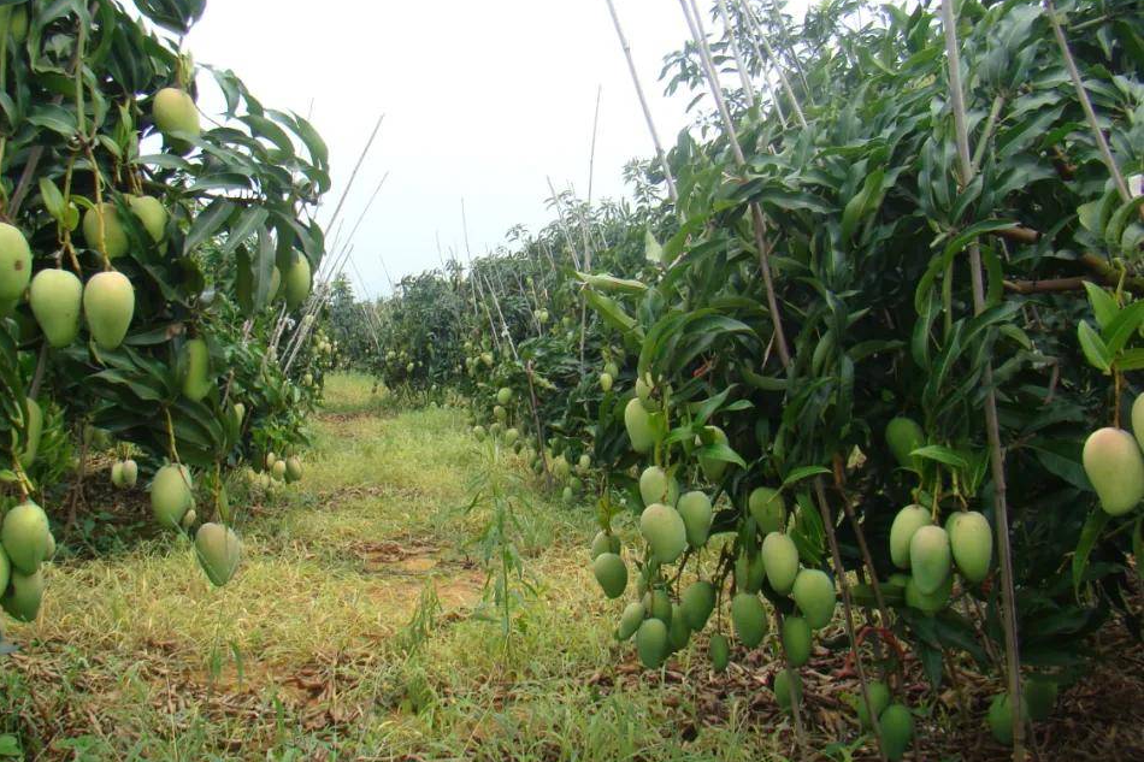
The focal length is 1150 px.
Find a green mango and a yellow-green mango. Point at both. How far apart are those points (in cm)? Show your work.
Green mango: pixel (108, 307), depth: about 176.7 cm
Yellow-green mango: pixel (57, 305), depth: about 174.5 cm
Offset across the image: about 7.2 cm
Depth offset = 176.7 - 174.5 = 2.2 cm
Total distance = sqrt(offset across the image^2 + depth offset^2) = sqrt(7.2^2 + 2.2^2) = 7.5 cm
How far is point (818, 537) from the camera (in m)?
2.09
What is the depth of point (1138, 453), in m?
1.59
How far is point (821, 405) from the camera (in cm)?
204.2
